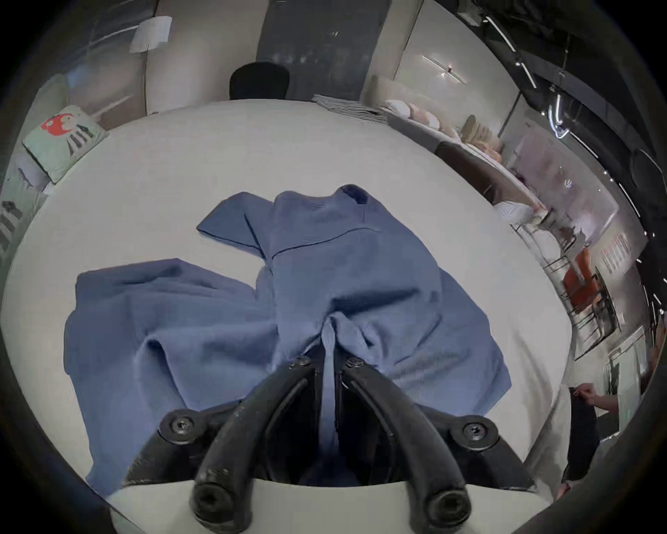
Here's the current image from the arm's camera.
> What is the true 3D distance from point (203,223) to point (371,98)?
114.7 inches
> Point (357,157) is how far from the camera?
14.3 inches
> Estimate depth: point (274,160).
11.0 inches
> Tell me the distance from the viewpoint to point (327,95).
76.8 inches
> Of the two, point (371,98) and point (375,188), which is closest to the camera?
point (375,188)
